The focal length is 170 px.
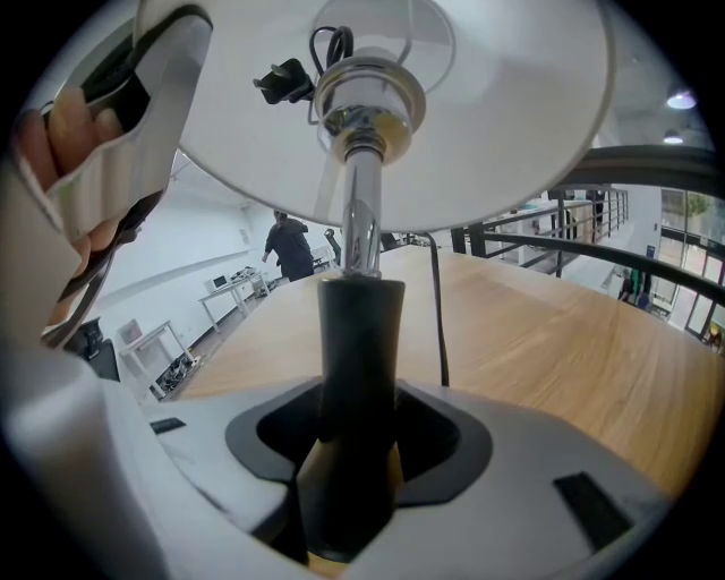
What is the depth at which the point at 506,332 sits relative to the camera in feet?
0.618

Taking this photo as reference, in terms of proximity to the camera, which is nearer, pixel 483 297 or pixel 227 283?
pixel 483 297

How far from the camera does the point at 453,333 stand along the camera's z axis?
229 mm

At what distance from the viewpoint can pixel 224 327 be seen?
2826 mm

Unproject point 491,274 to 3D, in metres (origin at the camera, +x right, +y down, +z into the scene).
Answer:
(0.303, -0.033, 0.349)

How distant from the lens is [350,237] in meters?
0.078

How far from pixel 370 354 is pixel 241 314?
433.6cm

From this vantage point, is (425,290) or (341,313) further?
(425,290)

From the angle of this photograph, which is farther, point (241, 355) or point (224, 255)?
point (224, 255)

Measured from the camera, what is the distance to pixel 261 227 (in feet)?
16.669

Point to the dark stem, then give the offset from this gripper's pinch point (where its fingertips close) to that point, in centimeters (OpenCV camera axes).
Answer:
(357, 340), offset (0.5, -3.0, -3.4)

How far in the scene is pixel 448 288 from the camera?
360mm

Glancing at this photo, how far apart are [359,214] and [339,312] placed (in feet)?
0.152

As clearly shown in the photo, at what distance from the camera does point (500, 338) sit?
0.186 metres

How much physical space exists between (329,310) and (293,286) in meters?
0.803

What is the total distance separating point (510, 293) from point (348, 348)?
334mm

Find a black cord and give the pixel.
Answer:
(438, 306)

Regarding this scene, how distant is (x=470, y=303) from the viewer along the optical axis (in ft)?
0.925

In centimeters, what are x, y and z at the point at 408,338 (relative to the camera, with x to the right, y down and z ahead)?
(7.0, 7.7, 25.5)
